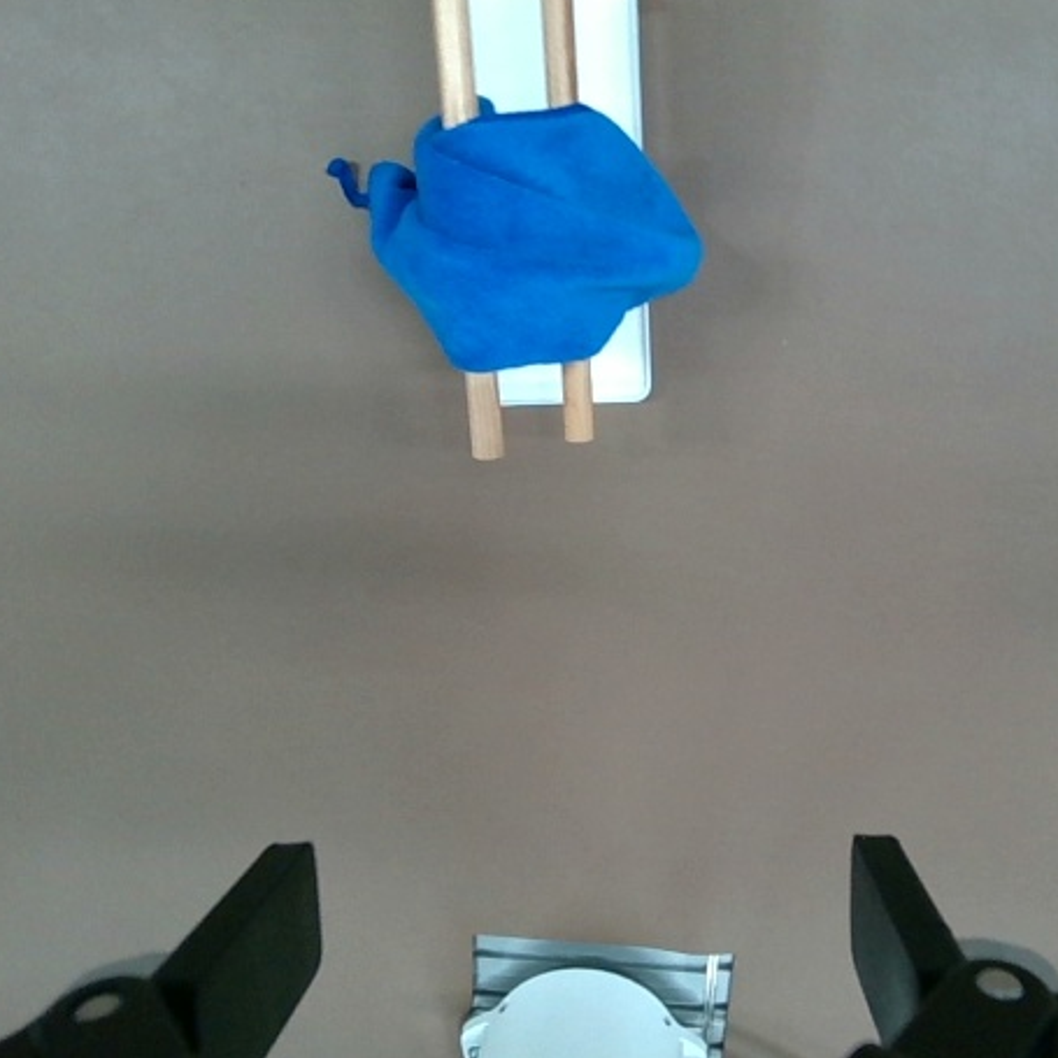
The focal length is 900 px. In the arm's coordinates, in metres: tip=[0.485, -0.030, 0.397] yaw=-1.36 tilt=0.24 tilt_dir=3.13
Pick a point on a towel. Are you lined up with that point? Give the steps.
Towel: at (533, 226)
Going straight down, the gripper lands at: (663, 409)
Gap right in the image: about -0.051 m
Gap up in the image: about 0.108 m
Image right, in the arm's axes = (cos(yaw), sin(yaw)) = (cos(-1.36), sin(-1.36)) = (0.209, -0.978)
Image up, in the arm's axes = (-sin(yaw), cos(yaw)) = (0.978, 0.209)
Move = gap right * image right + gap up * image up = -0.051 * (0.209, -0.978) + 0.108 * (0.978, 0.209) = (0.095, 0.072) m
Goal = tip + move = (0.485, -0.030) + (0.095, 0.072) = (0.580, 0.042) m
Distance to move = sqrt(0.095^2 + 0.072^2) = 0.119 m
Lined up (within 0.02 m)? 0.119 >= 0.02, so no
